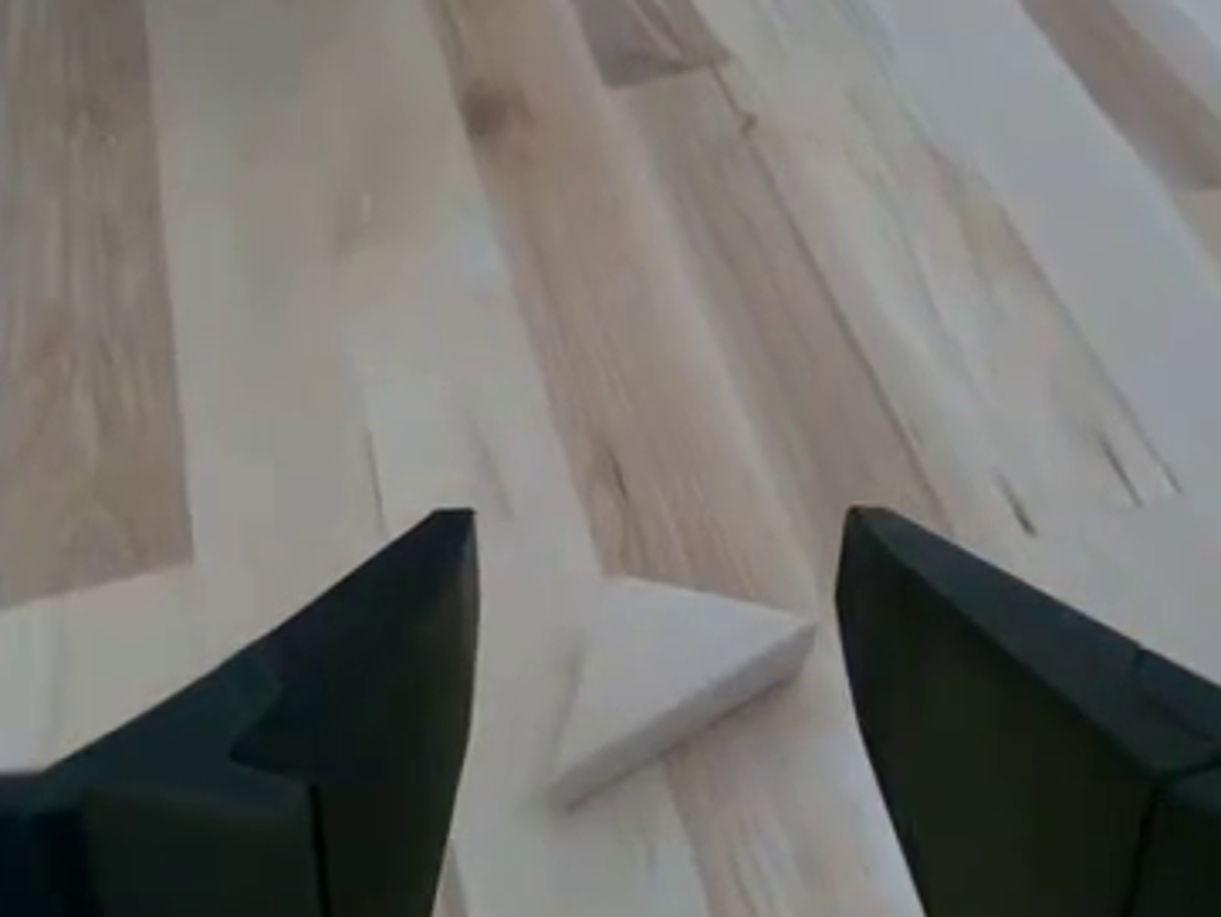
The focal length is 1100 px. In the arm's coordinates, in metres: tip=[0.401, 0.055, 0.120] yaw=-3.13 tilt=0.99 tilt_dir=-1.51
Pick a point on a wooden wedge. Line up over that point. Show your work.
Wooden wedge: pixel (678, 685)
Going straight down, the gripper lands at: (673, 853)
Gap right in the picture ~ 0.002 m
Gap up in the picture ~ 0.023 m
Picture right, in the arm's axes = (cos(yaw), sin(yaw)) = (cos(-3.13), sin(-3.13)) = (-1.000, -0.012)
Picture up, in the arm's axes = (-sin(yaw), cos(yaw)) = (0.012, -1.000)
Move = gap right * picture right + gap up * picture up = 0.002 * (-1.000, -0.012) + 0.023 * (0.012, -1.000) = (-0.002, -0.023) m
Target = tip + move = (0.401, 0.055) + (-0.002, -0.023) = (0.399, 0.032) m
Distance to move = sqrt((-0.002)**2 + (-0.023)**2) = 0.023 m
Lined up before the move (within 0.02 m)? 0.023 >= 0.02, so no
